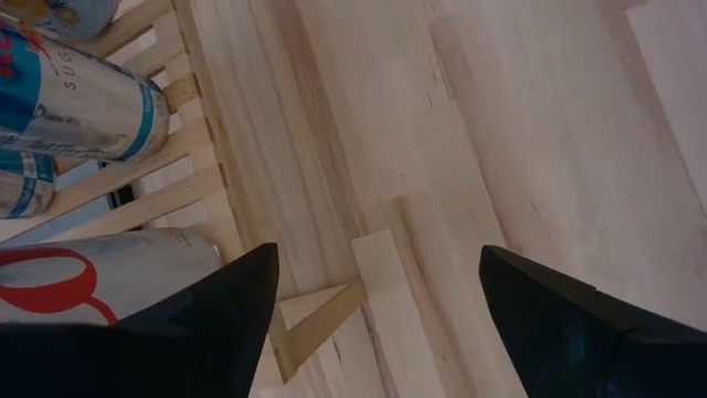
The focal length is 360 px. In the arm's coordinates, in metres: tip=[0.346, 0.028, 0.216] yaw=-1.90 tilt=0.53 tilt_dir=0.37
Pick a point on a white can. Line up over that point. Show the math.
White can: at (82, 110)
Going straight down, the gripper lands at: (457, 235)
Gap right in the image ~ -0.139 m
Gap up in the image ~ 0.063 m
Image right, in the arm's axes = (cos(yaw), sin(yaw)) = (cos(-1.90), sin(-1.90)) = (-0.323, -0.946)
Image up, in the arm's axes = (-sin(yaw), cos(yaw)) = (0.946, -0.323)
Move = gap right * image right + gap up * image up = -0.139 * (-0.323, -0.946) + 0.063 * (0.946, -0.323) = (0.104, 0.111) m
New position = tip + move = (0.346, 0.028) + (0.104, 0.111) = (0.450, 0.139) m
Distance to move = sqrt(0.104**2 + 0.111**2) = 0.152 m
Lined up already (within 0.02 m)? 0.152 >= 0.02, so no
